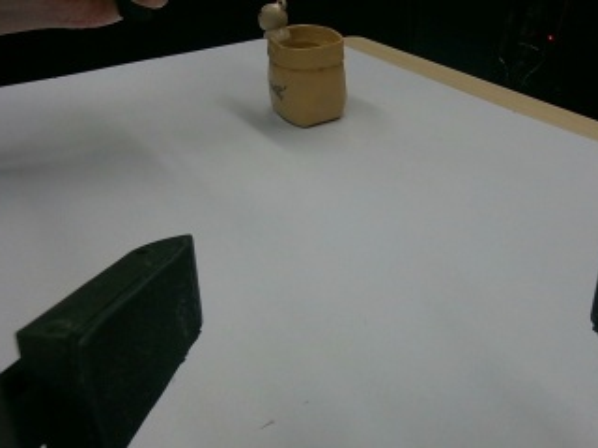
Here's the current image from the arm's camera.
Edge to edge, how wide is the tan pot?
7.1 centimeters
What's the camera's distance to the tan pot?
35.9 centimeters
